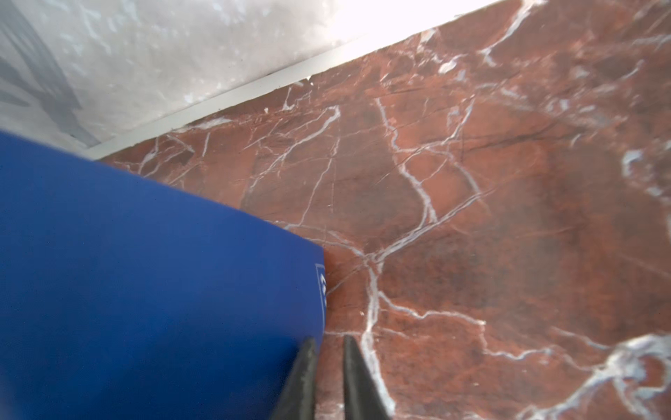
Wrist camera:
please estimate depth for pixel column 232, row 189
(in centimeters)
about 19.1 centimeters

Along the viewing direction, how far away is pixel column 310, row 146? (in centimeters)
about 18.3 centimeters

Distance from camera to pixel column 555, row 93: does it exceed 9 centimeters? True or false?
true

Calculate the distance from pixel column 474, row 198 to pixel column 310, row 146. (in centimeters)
about 11.8 centimeters

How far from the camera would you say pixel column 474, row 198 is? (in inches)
about 5.8 inches

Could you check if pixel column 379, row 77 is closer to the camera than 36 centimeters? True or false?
true

